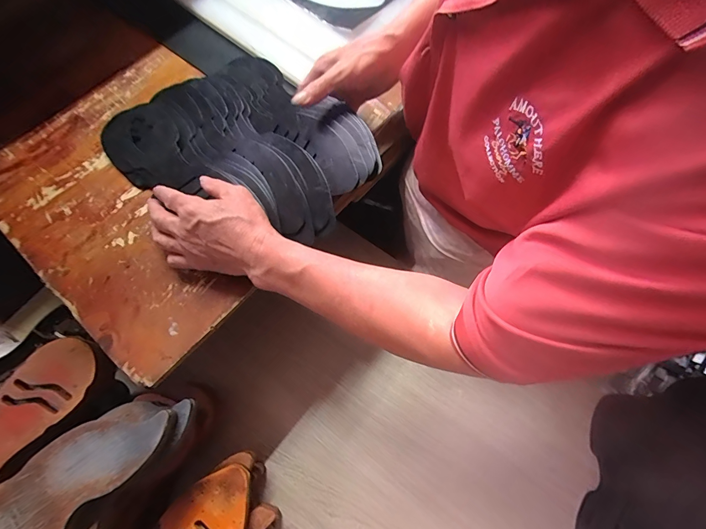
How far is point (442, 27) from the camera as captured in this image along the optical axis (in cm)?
25.0

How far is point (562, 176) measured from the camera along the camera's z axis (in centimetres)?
19.0

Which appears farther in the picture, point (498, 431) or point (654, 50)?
point (498, 431)

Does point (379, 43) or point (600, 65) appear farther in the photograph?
point (379, 43)

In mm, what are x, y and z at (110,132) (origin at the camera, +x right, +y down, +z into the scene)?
(-324, -177, 481)

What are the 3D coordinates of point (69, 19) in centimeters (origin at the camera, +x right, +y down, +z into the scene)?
(-41.6, -36.0, 52.8)

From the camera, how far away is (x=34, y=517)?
34.1cm

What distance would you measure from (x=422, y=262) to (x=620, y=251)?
14.73 inches

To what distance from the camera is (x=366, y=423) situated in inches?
21.12

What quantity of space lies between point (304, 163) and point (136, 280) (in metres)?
0.236

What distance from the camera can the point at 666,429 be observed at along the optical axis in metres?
0.432

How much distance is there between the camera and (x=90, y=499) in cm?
34.6

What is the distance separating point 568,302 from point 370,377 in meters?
0.399

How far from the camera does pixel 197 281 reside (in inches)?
16.25

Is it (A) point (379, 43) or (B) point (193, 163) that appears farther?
(B) point (193, 163)

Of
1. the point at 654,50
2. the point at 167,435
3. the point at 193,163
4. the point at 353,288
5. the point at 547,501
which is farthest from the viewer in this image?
the point at 547,501

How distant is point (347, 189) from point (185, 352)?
25.1cm

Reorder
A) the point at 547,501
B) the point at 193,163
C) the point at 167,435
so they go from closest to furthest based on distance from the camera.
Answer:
1. the point at 167,435
2. the point at 193,163
3. the point at 547,501

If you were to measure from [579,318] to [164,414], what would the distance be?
38.3 cm

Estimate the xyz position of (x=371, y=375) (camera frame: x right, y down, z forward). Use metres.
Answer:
(0.029, 0.171, 0.557)

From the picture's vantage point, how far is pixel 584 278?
0.614ft

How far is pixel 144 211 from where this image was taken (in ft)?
1.451

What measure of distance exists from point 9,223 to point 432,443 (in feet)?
2.036
